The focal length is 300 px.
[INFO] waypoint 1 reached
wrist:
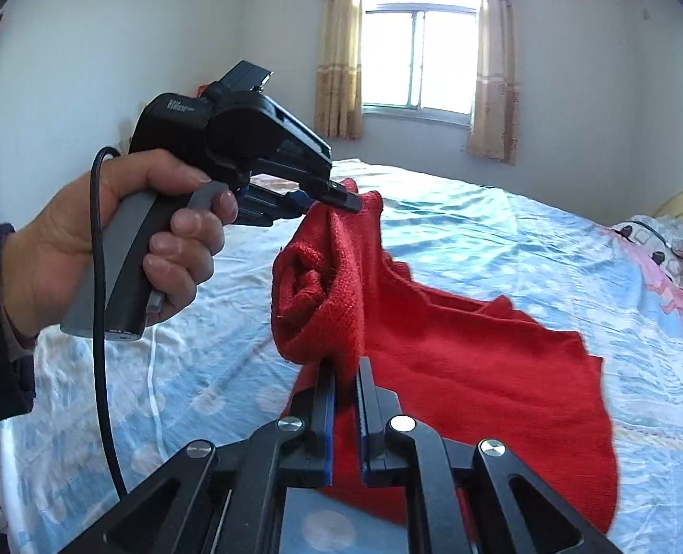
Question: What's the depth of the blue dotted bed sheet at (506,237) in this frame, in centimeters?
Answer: 58.0

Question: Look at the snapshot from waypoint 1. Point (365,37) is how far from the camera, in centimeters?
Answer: 175.1

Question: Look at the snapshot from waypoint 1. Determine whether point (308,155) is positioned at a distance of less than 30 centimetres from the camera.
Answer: Yes.

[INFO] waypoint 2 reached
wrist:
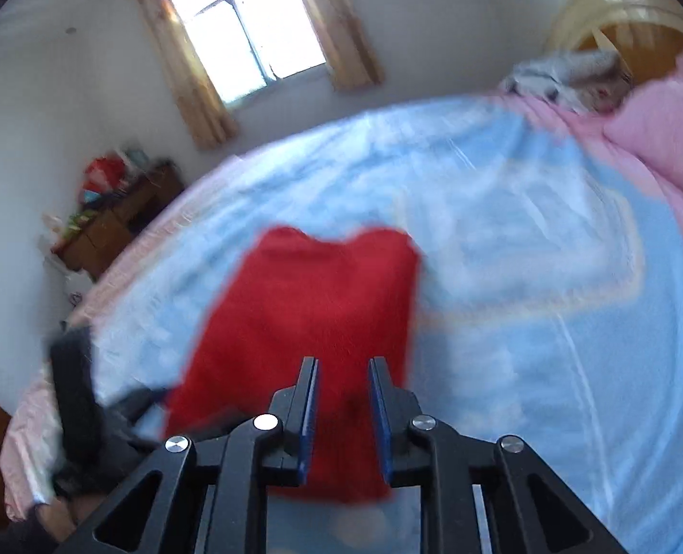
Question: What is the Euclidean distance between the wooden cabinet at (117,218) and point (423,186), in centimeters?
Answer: 210.4

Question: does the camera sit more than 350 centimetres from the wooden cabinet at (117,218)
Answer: No.

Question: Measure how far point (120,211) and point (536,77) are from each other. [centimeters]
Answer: 250.2

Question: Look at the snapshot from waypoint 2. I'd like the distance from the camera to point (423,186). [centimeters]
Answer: 45.3

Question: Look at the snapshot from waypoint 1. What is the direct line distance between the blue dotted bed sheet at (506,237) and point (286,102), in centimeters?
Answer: 226.3

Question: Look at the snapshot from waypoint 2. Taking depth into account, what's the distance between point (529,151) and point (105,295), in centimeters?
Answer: 108.7

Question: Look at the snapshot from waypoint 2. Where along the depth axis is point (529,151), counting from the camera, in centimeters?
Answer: 44.3

